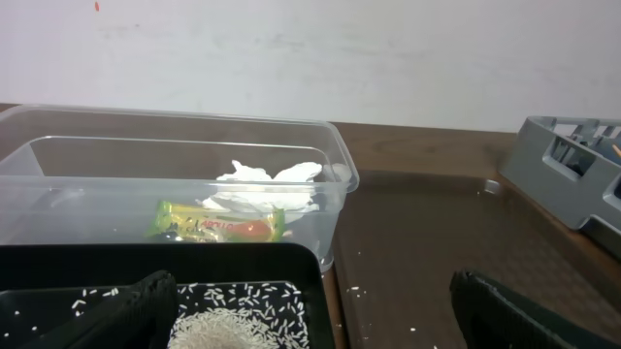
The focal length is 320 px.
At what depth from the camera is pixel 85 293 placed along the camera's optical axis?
0.833 ft

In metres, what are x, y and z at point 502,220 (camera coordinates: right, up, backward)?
(0.253, -0.061, -0.418)

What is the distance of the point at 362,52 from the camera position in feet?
1.857

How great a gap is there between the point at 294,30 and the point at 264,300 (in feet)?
1.436

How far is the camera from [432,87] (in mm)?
620

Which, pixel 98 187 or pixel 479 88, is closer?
pixel 98 187

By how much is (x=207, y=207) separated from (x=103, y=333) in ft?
0.641

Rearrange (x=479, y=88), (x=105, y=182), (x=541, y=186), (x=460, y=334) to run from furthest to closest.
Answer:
(x=479, y=88) > (x=541, y=186) > (x=460, y=334) > (x=105, y=182)

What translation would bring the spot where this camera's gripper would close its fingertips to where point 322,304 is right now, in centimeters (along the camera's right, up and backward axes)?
(0.8, -6.5, -14.5)

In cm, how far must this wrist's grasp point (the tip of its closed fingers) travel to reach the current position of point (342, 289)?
21.0

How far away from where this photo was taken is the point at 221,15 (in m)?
0.503

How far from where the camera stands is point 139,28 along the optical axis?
19.49 inches

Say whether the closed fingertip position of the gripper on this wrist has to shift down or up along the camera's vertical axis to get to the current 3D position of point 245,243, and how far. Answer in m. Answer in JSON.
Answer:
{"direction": "down", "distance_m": 0.025}

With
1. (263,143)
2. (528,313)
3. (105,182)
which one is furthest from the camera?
(263,143)

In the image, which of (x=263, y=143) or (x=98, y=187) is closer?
(x=98, y=187)

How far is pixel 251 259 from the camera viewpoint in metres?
0.275

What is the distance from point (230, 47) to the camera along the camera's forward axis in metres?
0.529

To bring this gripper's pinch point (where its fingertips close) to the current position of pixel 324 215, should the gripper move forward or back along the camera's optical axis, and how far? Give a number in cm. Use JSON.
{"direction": "forward", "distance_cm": 17.6}

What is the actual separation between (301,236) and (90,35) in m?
0.482

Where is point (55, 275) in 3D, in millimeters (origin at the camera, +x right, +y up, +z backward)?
(-206, -81, -250)

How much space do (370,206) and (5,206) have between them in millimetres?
348

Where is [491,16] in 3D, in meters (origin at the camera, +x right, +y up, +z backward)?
(0.324, 0.287, -0.566)

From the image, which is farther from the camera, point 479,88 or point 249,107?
point 479,88

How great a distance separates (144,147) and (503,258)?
0.422 metres

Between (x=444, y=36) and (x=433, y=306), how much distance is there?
48.8 cm

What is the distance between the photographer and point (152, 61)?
523 millimetres

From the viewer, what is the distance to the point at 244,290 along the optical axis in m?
0.275
